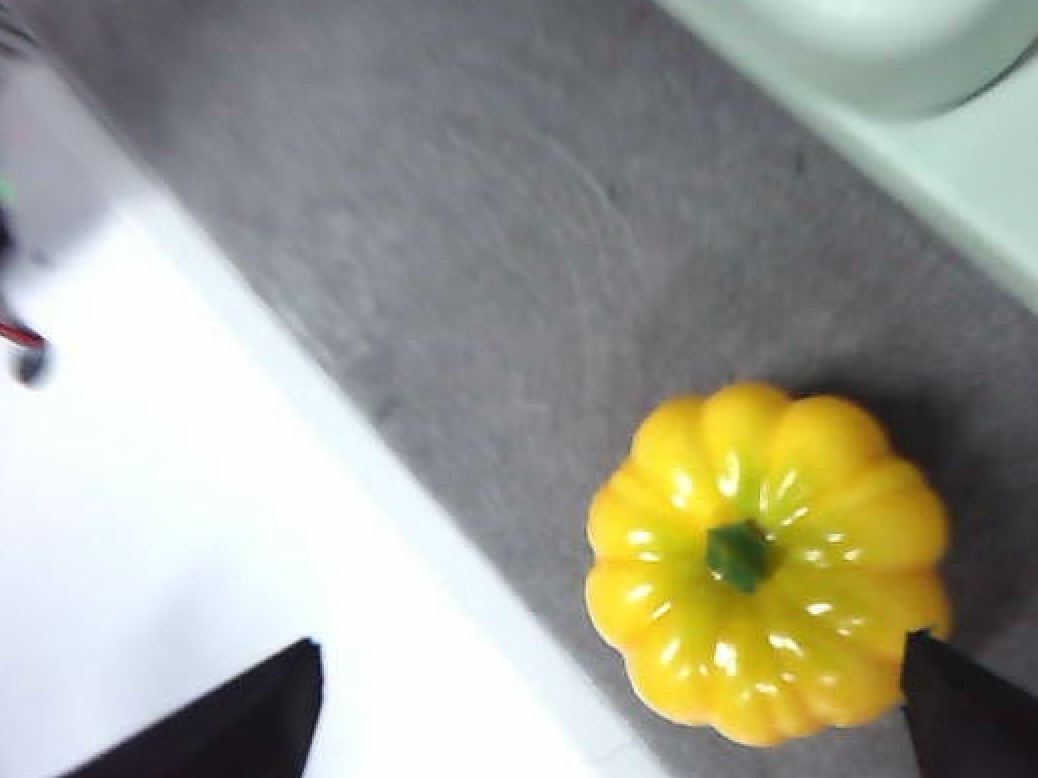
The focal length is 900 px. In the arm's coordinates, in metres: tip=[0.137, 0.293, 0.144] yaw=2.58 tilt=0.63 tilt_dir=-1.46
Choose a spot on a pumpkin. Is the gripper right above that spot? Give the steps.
Pumpkin: pixel (767, 561)
Spot straight below the gripper: (747, 627)
Offset right in the image ≈ 0.003 m
Offset up in the image ≈ 0.014 m
Image right, in the arm's axes = (cos(yaw), sin(yaw)) = (cos(2.58), sin(2.58)) = (-0.846, 0.533)
Image up, in the arm's axes = (-sin(yaw), cos(yaw)) = (-0.533, -0.846)
Move = offset right × image right + offset up × image up = 0.003 × (-0.846, 0.533) + 0.014 × (-0.533, -0.846) = (-0.010, -0.010) m
Target = tip + move = (0.137, 0.293) + (-0.010, -0.010) = (0.127, 0.283) m
Distance to move = √((-0.010)² + (-0.010)²) = 0.014 m
Lined up (within 0.02 m)? 0.014 < 0.02, so yes
